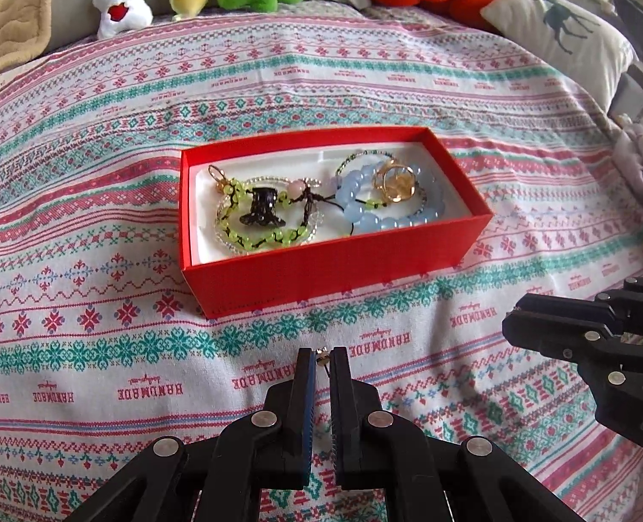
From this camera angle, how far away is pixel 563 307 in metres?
0.119

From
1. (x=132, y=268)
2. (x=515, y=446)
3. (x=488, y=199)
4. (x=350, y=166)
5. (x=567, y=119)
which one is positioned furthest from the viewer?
(x=567, y=119)

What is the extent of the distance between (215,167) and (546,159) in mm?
389

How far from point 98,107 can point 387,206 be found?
1.176ft

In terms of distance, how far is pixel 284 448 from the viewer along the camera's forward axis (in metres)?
0.068

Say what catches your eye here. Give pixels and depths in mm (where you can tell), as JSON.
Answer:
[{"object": "small gold earring", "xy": [322, 354]}, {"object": "blue bead bracelet", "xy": [366, 214]}, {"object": "green bead bracelet", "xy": [243, 239]}, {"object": "open red box", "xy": [324, 278], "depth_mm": 177}, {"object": "pillow", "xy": [557, 31]}]

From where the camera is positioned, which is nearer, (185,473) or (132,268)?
(185,473)

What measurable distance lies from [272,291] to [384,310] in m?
0.069

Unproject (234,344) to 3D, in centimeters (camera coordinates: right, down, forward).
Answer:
(-5.1, 4.9, 17.4)

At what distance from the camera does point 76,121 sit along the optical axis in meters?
0.262

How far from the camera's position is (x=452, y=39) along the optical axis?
384mm

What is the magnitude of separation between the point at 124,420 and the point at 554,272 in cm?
34.5

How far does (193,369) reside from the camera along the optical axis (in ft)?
0.516

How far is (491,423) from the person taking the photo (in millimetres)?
156

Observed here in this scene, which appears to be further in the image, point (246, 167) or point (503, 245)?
point (503, 245)

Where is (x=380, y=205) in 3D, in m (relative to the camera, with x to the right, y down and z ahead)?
(0.038, -0.036, 0.196)

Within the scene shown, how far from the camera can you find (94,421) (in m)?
0.128

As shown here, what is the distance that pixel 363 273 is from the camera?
18.5cm
